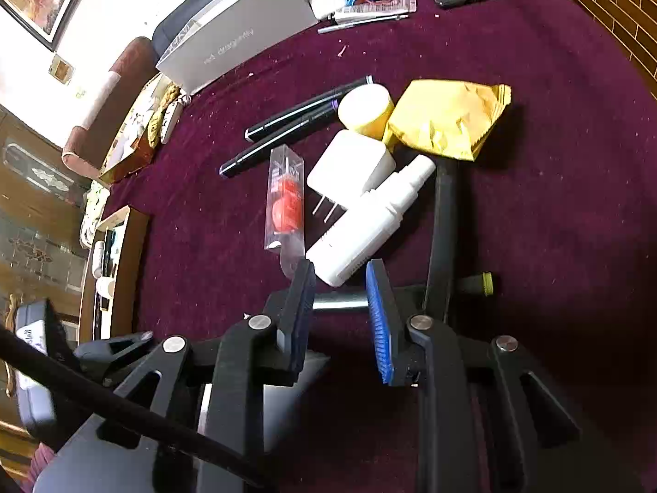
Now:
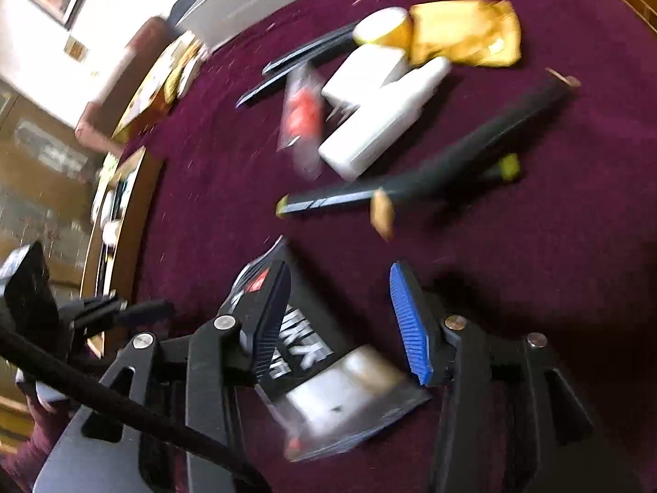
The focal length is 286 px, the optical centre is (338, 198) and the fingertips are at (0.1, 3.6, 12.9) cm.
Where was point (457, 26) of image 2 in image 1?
[443, 114]
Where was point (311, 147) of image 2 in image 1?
[296, 240]
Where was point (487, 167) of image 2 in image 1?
[468, 277]
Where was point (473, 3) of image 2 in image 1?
[461, 85]
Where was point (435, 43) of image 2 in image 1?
[420, 131]
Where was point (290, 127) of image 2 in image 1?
[274, 221]
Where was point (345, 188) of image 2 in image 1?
[331, 298]
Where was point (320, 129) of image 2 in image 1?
[305, 226]
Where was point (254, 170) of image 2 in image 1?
[241, 253]
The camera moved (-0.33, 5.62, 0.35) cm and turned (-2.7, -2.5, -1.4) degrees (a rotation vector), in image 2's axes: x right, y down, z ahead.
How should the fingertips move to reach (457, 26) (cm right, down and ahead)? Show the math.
Match in image 1: (443, 114)
Lens distortion: too large to triangulate
Estimated depth ≈ 15.0 cm
Right of the camera ≈ 7.8 cm
Down from the camera ≈ -11.3 cm
Offset = (right, down, depth) - fingertips = (7.8, -11.3, 15.0) - (0.1, 3.6, 12.9) = (7.7, -14.9, 2.1) cm
If I closed now, would that point be between the fingertips? no
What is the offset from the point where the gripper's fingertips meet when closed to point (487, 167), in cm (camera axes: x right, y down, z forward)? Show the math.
Match in image 1: (468, 277)
Lens distortion: too large to triangulate
Estimated depth ≈ 12.9 cm
Right of the camera ≈ 7.5 cm
Down from the camera ≈ -1.5 cm
Offset = (right, down, depth) - fingertips = (7.5, -1.5, 12.9) - (0.1, 3.6, 12.9) = (7.4, -5.1, 0.0) cm
If I closed now, would that point be between the fingertips? no
